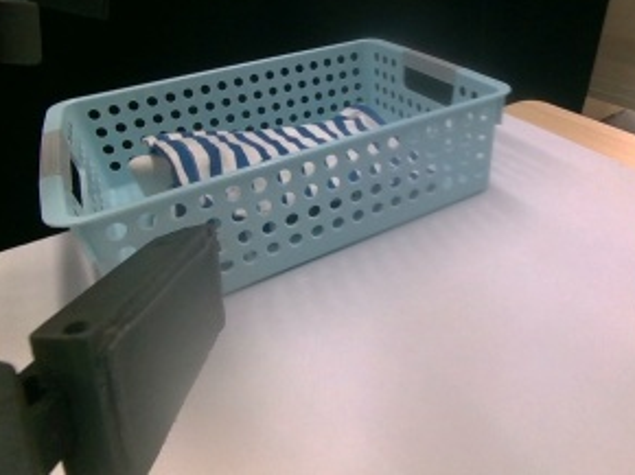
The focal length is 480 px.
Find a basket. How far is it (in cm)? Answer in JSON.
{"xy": [303, 204], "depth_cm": 29.1}
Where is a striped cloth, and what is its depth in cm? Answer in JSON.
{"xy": [206, 152], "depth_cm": 30.9}
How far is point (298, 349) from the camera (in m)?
0.26
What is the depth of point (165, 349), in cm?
7.1
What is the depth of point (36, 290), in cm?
31.4
